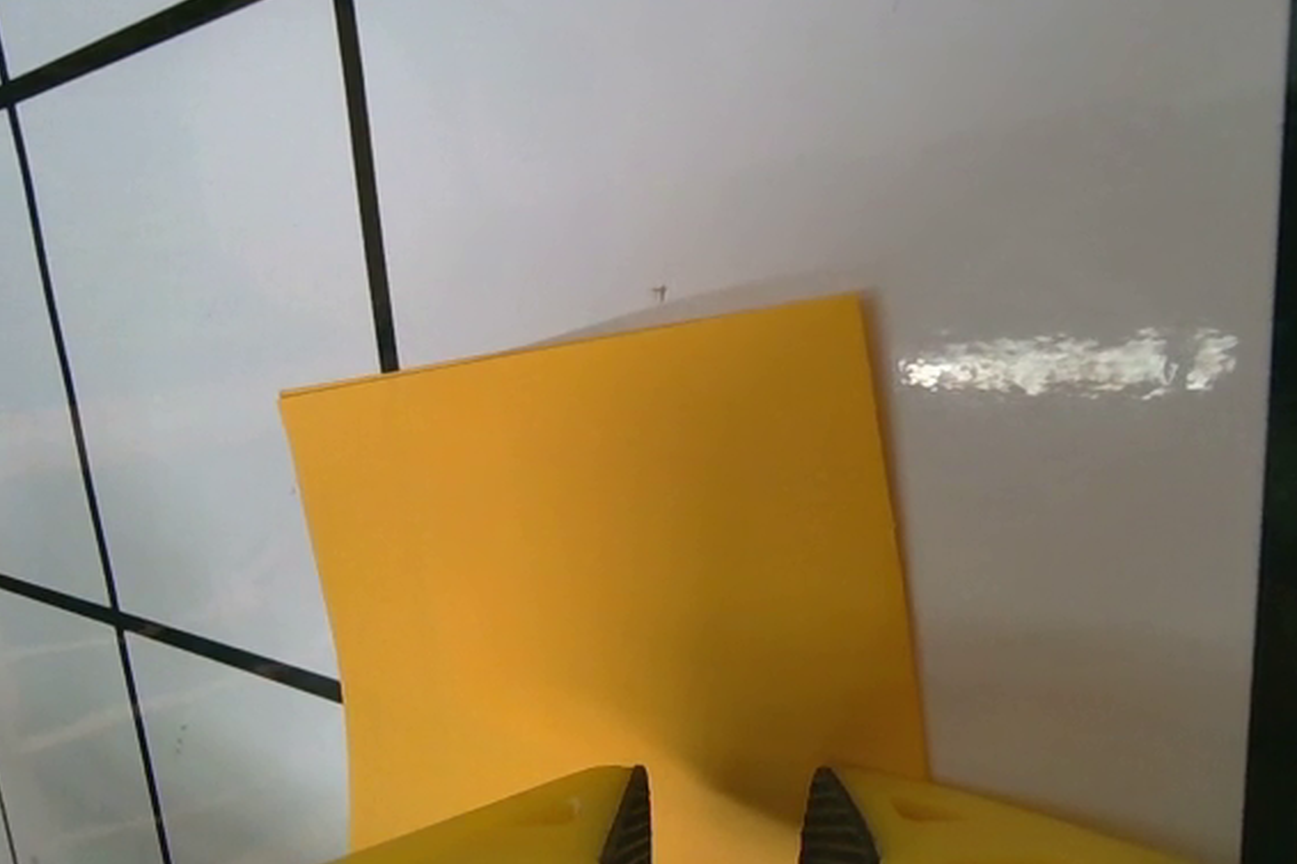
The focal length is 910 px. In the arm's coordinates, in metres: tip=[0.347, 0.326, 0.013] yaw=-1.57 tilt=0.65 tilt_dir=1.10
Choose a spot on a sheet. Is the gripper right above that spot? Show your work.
Sheet: pixel (608, 558)
Where the gripper would land: (759, 793)
Error right in the picture ≈ -0.019 m
Error up in the picture ≈ 0.024 m
Picture right, in the arm's axes = (cos(yaw), sin(yaw)) = (cos(-1.57), sin(-1.57)) = (0.001, -1.000)
Picture up, in the arm's axes = (-sin(yaw), cos(yaw)) = (1.000, 0.001)
Move = error right × picture right + error up × picture up = -0.019 × (0.001, -1.000) + 0.024 × (1.000, 0.001) = (0.024, 0.019) m
New position = tip + move = (0.347, 0.326) + (0.024, 0.019) = (0.371, 0.345) m
Distance to move = √(0.024² + 0.019²) = 0.031 m
Lined up (within 0.02 m)? 0.031 ≥ 0.02, so no
